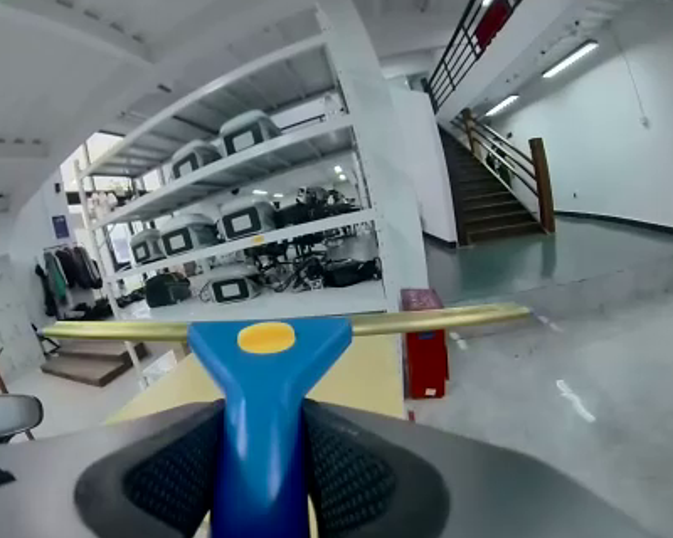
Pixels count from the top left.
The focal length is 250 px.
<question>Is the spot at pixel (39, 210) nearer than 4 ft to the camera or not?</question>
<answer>no</answer>
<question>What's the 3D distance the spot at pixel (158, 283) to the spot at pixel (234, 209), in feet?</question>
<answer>~3.1 ft</answer>
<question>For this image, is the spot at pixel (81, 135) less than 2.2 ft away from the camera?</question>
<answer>no</answer>
